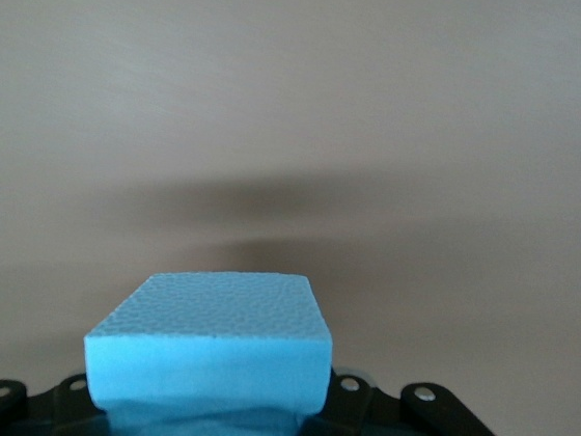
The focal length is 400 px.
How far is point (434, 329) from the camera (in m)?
0.303
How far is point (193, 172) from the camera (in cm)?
26.7
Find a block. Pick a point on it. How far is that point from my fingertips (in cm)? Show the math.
Where the fingertips would meet: at (227, 343), depth: about 16.4 cm
Block: at (199, 345), depth: about 9.5 cm
Forward = object depth - fingertip depth = 9.5 - 16.4 = -6.9 cm
Right of the fingertips: about -0.2 cm
Down from the fingertips: about -2.6 cm
Distance = sqrt(forward^2 + right^2 + down^2) = sqrt((-6.9)^2 + (-0.2)^2 + (-2.6)^2) = 7.4 cm
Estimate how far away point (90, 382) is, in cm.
9.7
